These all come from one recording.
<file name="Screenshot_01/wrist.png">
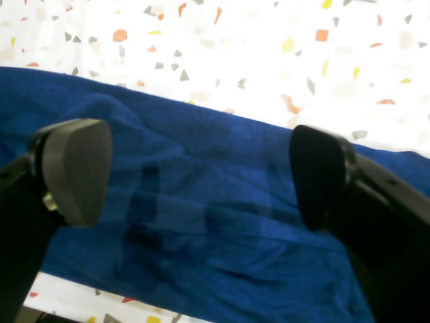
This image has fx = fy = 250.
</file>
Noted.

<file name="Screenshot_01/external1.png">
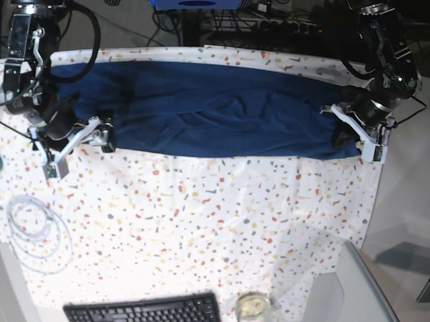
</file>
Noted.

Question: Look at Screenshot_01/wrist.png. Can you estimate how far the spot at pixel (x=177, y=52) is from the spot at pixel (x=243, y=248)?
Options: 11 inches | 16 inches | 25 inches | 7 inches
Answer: 7 inches

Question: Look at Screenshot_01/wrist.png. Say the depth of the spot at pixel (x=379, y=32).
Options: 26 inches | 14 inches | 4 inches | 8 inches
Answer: 8 inches

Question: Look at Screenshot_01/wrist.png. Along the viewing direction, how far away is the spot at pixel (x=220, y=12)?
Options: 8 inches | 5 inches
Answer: 8 inches

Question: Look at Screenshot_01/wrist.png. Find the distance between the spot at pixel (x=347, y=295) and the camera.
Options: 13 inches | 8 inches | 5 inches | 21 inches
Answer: 8 inches

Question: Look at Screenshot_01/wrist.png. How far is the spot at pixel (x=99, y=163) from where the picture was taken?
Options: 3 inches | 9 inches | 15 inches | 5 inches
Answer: 3 inches

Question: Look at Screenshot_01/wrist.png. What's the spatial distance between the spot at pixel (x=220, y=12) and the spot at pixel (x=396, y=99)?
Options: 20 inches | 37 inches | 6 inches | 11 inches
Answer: 6 inches

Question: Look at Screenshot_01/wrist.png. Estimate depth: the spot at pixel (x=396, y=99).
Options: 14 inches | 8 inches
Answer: 8 inches

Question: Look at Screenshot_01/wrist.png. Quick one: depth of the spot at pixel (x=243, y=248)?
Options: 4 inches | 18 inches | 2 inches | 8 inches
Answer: 8 inches

